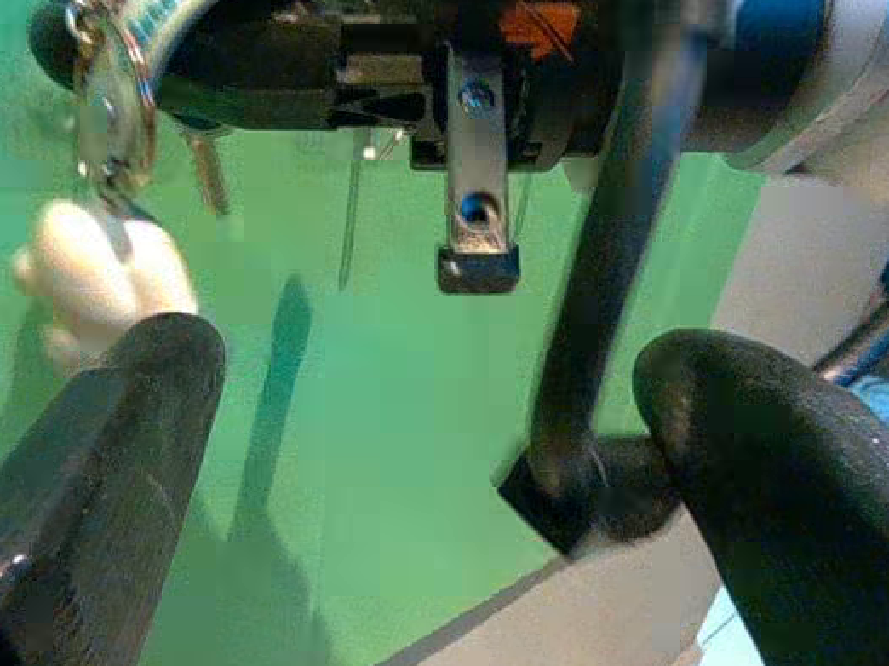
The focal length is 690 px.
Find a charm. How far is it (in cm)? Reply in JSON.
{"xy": [101, 273], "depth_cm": 12.4}
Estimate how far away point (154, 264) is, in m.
0.128
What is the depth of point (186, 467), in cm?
8.5
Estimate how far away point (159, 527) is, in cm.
7.7
